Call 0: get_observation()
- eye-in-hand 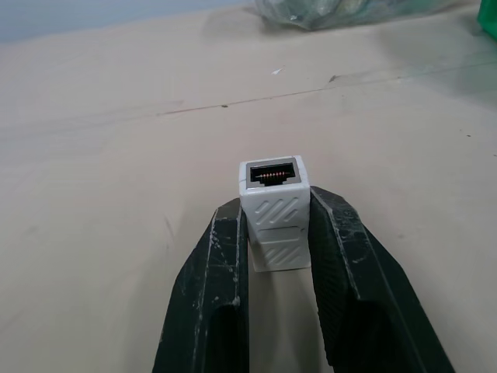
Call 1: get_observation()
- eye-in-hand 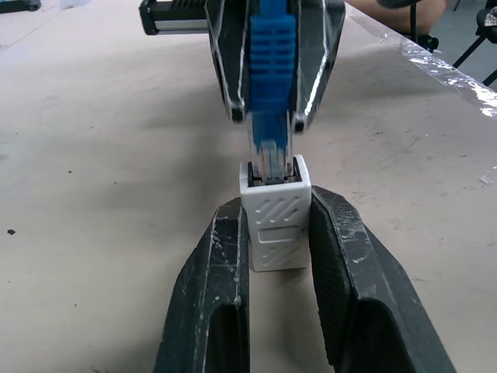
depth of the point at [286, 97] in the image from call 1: 0.071 meters
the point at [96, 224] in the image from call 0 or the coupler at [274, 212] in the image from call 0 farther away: the point at [96, 224] in the image from call 0
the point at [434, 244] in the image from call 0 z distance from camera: 0.102 meters
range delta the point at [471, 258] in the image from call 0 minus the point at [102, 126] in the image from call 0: -0.111 meters
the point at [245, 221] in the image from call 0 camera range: 0.085 meters
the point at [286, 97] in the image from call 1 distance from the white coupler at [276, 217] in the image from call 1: 0.034 meters
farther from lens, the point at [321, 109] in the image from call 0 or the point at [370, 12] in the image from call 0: the point at [370, 12] in the image from call 0
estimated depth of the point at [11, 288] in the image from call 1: 0.096 meters
